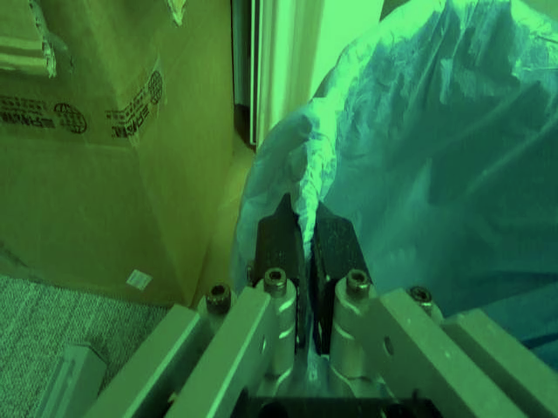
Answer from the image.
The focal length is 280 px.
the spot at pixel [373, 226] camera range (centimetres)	23.2
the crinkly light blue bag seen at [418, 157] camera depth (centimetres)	20.1
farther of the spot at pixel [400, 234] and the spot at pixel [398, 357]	spot at pixel [400, 234]
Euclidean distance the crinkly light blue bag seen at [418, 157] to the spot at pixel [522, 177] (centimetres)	6.2
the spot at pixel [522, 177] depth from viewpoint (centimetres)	18.1
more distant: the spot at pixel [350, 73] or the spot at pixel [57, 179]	spot at pixel [57, 179]
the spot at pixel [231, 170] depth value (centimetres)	65.4
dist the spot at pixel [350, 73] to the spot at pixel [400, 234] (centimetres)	13.8
